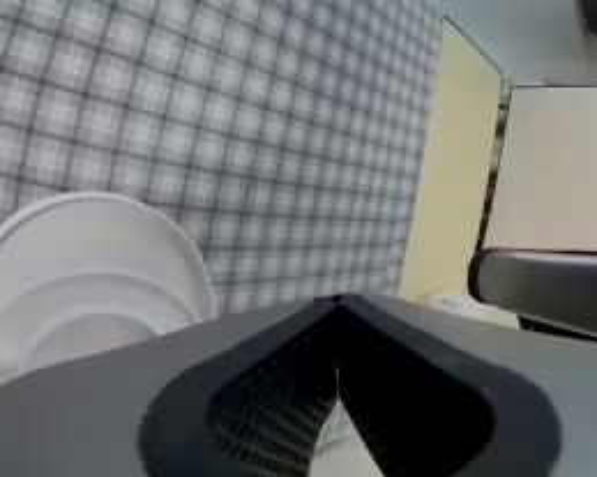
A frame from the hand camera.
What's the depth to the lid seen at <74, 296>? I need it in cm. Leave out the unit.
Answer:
40.4
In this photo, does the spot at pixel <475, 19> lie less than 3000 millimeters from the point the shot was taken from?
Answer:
Yep.
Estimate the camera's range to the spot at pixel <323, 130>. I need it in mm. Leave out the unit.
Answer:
876
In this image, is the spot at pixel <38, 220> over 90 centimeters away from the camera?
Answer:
Nope.
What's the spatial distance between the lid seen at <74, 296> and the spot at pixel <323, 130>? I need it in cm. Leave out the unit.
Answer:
67.9
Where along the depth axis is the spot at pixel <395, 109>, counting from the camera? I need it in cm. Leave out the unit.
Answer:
104.8
